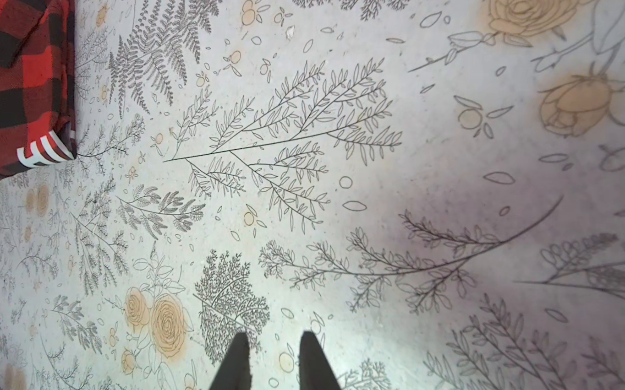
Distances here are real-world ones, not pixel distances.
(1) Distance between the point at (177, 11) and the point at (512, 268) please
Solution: About 25.7 centimeters apart.
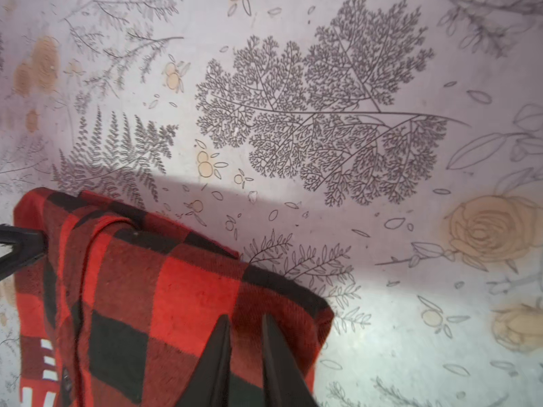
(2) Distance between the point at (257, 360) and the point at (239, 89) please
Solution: About 12.9 centimeters apart.
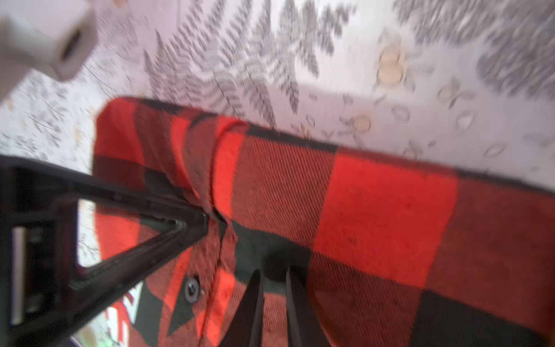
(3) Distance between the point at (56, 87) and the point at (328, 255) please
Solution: About 32.4 centimeters apart.
